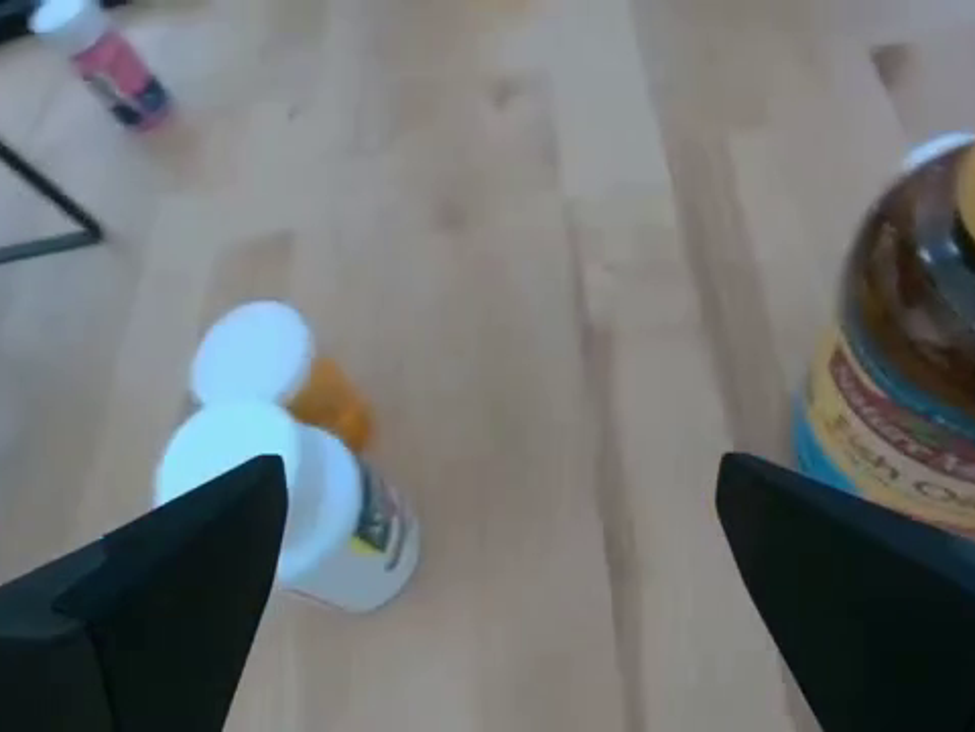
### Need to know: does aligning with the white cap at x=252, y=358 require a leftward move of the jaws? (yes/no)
yes

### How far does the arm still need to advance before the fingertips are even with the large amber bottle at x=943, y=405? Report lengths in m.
roughly 0.026 meters

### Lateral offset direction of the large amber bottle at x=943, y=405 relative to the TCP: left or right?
right

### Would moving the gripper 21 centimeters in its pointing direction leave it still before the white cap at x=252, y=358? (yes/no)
no

